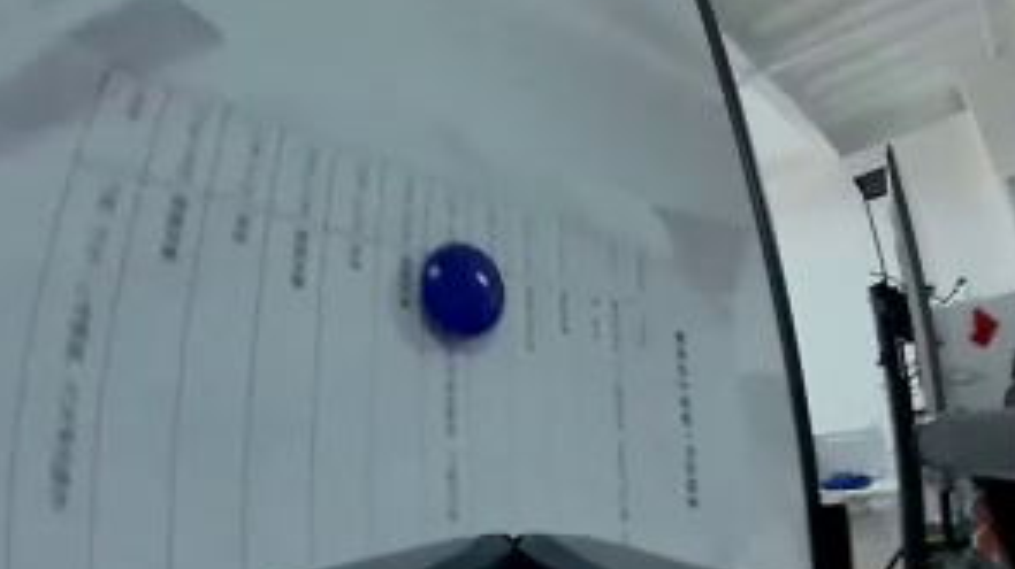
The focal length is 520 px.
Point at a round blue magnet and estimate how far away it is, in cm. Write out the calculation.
Position in the image: (460, 291)
Edge pixels: (460, 243), (460, 343)
Size in the image = 343 - 243 = 100 px
True size: about 2.9 cm
Depth = focal length * true size / size in the image = 520 * 2.9 / 100 = 15.1 cm
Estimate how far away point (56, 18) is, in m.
0.100
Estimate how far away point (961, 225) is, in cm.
215.0
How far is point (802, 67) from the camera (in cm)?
235.9
